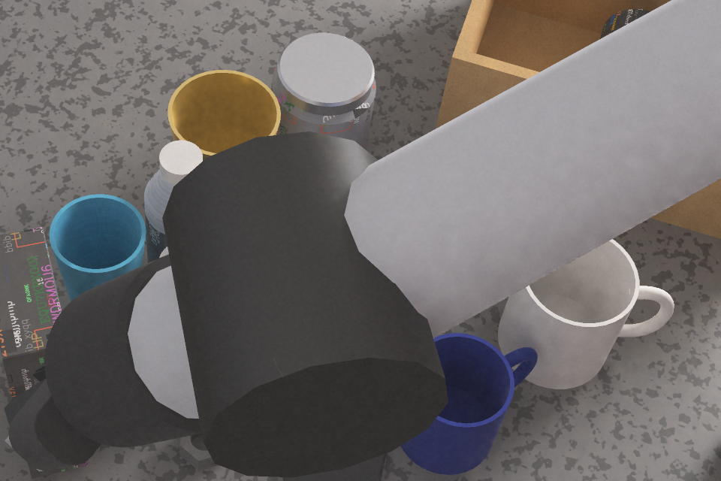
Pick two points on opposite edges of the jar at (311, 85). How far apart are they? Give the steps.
Physical span ≈ 8.3 cm
Edge pixels: (272, 79), (375, 95)
Span in the image = √((375 - 272)² + (95 - 79)²) = 104 px
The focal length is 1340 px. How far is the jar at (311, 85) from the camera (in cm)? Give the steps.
Depth = focal length · physical span / span in the image = 1340 · 8.3 / 104 = 106.9 cm
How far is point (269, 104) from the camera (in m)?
1.04
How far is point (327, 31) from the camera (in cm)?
120.4
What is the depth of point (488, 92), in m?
1.06
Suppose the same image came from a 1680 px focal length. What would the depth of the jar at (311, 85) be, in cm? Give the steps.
Depth = focal length · physical span / span in the image = 1680 · 8.3 / 104 = 134.1 cm
